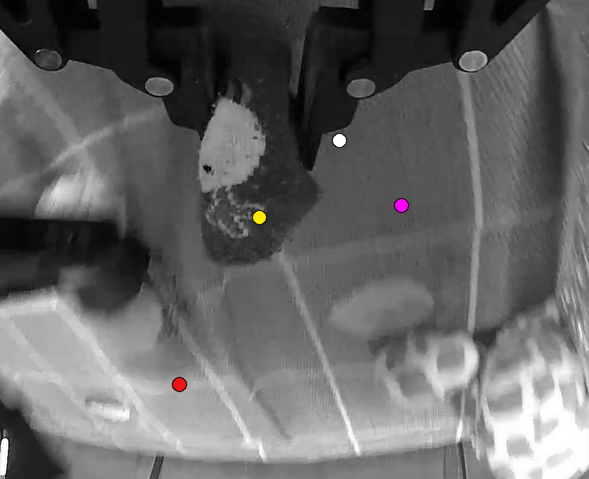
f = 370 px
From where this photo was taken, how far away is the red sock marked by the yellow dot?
9.8 cm

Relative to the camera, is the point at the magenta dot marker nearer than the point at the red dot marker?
Yes

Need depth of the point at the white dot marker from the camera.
15.8 cm

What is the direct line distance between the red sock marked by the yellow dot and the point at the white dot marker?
7.7 cm

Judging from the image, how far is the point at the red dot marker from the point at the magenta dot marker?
23.8 cm

